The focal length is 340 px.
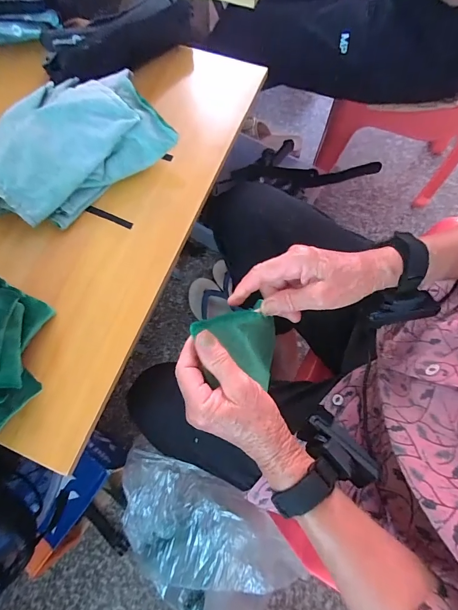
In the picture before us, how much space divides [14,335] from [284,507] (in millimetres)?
307

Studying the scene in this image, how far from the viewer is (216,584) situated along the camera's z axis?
52.9cm

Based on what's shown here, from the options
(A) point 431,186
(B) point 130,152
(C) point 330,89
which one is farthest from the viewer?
(A) point 431,186

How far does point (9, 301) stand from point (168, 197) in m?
0.232

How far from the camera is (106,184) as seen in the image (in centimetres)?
42.5

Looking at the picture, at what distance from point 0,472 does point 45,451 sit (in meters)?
0.231

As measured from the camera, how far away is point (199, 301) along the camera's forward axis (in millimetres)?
886

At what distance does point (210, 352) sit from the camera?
311mm

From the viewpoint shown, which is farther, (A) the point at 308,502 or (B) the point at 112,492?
(B) the point at 112,492

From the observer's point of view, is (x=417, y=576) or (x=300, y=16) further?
(x=300, y=16)

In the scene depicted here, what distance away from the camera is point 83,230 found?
1.391ft

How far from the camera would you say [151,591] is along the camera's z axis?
0.713 m

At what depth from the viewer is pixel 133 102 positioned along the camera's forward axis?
1.368 ft

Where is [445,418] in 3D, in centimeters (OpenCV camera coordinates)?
(18.2, 9.5, 30.0)

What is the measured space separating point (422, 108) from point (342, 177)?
185 millimetres

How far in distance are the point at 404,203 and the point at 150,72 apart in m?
0.788

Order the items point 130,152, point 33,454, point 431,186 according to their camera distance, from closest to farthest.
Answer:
1. point 33,454
2. point 130,152
3. point 431,186

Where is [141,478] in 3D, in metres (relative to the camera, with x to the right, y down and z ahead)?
(-0.148, 0.291, 0.562)

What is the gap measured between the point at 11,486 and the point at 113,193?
0.452 meters

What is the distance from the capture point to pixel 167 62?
537 mm

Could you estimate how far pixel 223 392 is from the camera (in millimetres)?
306

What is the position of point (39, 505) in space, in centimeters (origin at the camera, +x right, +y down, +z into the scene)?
(-28.6, 30.1, 49.4)

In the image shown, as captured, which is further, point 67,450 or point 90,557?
point 90,557
